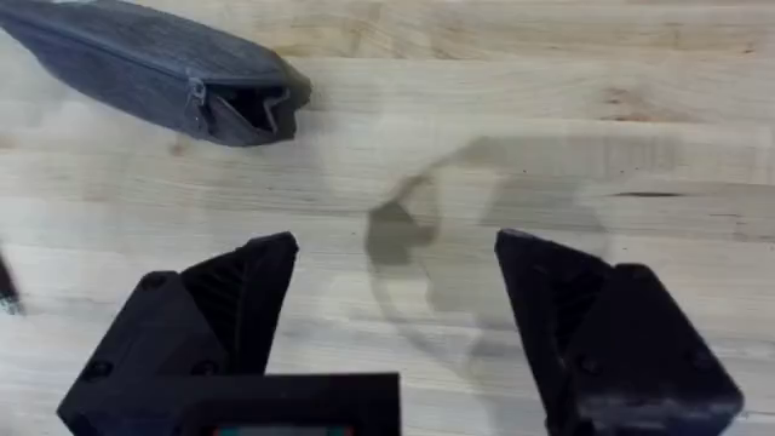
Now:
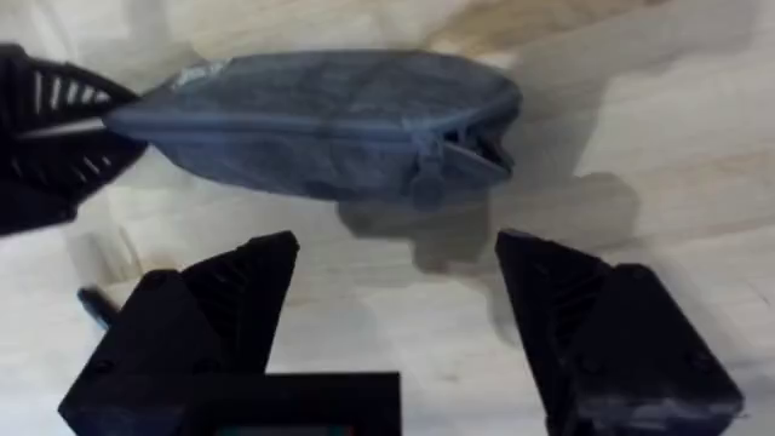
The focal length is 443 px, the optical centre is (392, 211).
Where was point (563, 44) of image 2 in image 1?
[346, 64]
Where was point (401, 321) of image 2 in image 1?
[187, 236]
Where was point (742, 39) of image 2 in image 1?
[449, 95]
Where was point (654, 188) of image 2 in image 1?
[381, 179]
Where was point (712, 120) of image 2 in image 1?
[424, 142]
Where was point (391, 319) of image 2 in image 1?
[180, 232]
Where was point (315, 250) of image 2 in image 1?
[139, 162]
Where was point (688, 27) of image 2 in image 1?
[421, 78]
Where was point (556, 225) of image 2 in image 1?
[314, 189]
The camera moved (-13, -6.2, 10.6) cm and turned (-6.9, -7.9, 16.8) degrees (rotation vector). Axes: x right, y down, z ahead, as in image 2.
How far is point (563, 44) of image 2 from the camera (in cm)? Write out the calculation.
In image 1: (346, 64)
Lens distortion: small
With the camera's turn undone = (346, 64) rotated by (6.9, 7.9, -16.8) degrees = (356, 17)
Shift in x = 356 - 563 = -207 px
Pixels from centre = 356 - 392 = -36 px
Depth = (focal length × move right - pixels from centre × move ahead) / shift = (443 × (-13) - (-36) × 10.6) / (-207) = (-5759 - (-381.6)) / (-207) = -5377.4 / (-207) = 26.0 cm
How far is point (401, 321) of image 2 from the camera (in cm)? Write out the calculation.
In image 1: (187, 236)
Lens distortion: small
With the camera's turn undone = (187, 236) rotated by (6.9, 7.9, -16.8) degrees = (265, 230)
Shift in x = 265 - 401 = -136 px
Pixels from centre = 265 - 392 = -127 px
Depth = (focal length × move right - pixels from centre × move ahead) / shift = (443 × (-13) - (-127) × 10.6) / (-136) = (-5759 - (-1346.2)) / (-136) = -4412.8 / (-136) = 32.4 cm
